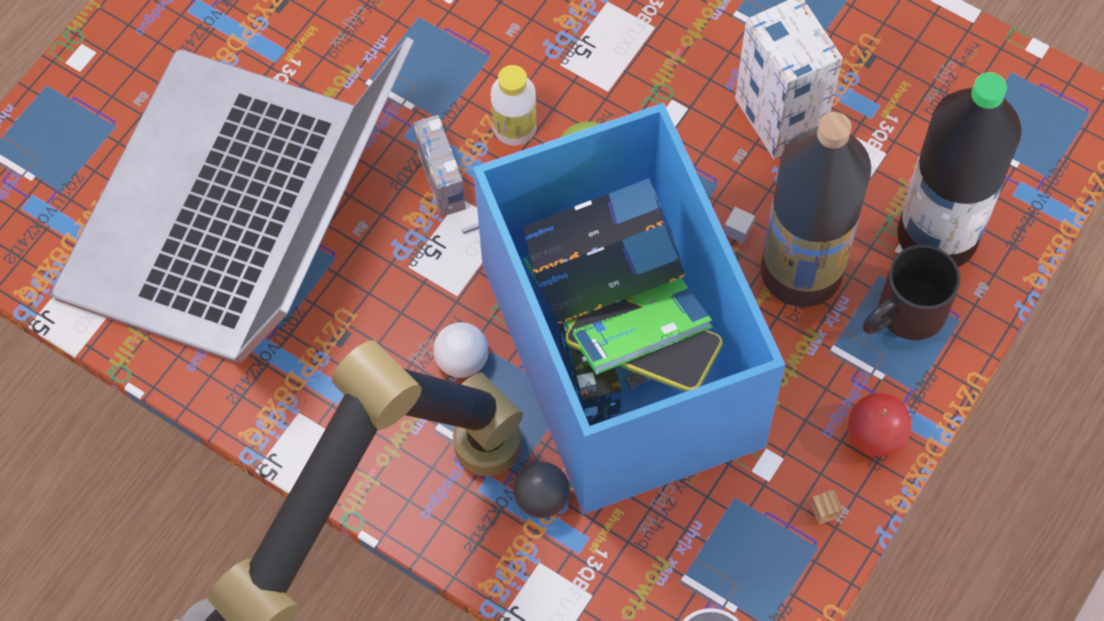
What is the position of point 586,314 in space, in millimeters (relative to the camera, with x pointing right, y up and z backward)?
(34, -4, -2070)

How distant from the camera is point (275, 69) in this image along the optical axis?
7.716 ft

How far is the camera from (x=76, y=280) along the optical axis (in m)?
2.23

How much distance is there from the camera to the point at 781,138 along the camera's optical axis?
2.26 metres

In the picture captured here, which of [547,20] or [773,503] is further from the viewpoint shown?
[547,20]

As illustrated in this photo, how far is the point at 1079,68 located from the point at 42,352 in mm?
1519

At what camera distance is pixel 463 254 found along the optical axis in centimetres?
225.5

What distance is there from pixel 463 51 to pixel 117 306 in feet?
1.57

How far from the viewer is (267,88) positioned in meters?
2.33

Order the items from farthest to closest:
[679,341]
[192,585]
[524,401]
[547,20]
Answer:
1. [192,585]
2. [547,20]
3. [524,401]
4. [679,341]

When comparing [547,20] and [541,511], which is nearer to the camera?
[541,511]

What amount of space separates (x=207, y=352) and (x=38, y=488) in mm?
837

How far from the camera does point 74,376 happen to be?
3.01m

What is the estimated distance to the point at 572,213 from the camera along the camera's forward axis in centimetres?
206.6

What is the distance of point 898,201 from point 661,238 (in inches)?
14.93

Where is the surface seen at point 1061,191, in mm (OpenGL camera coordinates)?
(551, 129, -2281)

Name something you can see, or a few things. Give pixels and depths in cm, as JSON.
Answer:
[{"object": "bottle", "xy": [814, 212], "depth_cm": 202.9}, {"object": "box", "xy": [439, 165], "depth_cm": 222.3}]

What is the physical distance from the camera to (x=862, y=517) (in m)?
2.13
